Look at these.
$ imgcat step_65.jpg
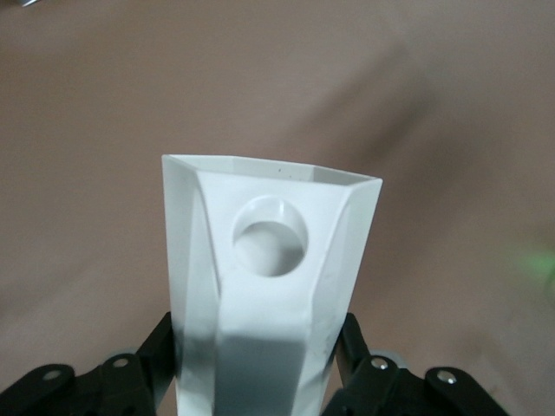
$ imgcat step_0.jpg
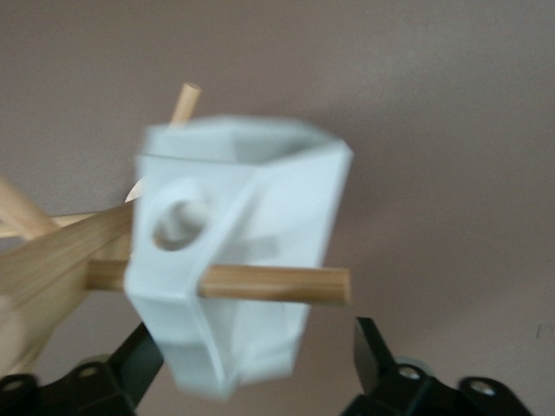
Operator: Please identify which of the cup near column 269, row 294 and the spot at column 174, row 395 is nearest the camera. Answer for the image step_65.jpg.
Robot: cup near column 269, row 294
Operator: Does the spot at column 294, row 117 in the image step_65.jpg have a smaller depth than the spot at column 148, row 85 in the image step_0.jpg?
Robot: nope
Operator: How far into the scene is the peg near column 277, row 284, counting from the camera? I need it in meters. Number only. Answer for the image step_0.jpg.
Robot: 0.093
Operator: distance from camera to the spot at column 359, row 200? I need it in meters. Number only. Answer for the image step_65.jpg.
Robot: 0.119
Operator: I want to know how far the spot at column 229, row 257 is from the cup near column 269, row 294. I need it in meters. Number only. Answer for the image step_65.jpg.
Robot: 0.017
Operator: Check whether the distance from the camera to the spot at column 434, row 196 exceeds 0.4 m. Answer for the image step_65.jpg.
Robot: yep
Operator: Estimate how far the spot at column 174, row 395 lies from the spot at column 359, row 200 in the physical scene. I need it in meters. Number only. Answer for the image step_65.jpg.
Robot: 0.510
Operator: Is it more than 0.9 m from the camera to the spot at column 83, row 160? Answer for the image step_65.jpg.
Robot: nope
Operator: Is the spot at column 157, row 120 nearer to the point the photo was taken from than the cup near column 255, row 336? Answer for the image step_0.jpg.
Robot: nope
